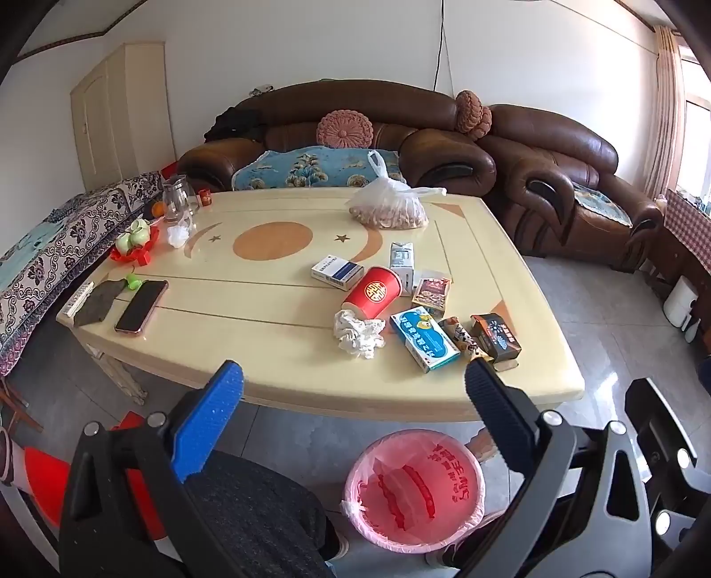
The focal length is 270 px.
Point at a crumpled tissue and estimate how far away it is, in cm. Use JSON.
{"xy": [359, 335], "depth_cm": 37.2}
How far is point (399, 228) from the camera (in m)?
0.692
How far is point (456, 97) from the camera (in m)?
1.547
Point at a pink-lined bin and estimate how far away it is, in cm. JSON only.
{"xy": [413, 487], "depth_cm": 56.3}
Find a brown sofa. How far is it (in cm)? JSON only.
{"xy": [355, 100], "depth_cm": 153.2}
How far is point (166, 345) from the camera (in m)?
0.395
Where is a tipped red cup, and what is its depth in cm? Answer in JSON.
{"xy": [372, 294], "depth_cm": 41.3}
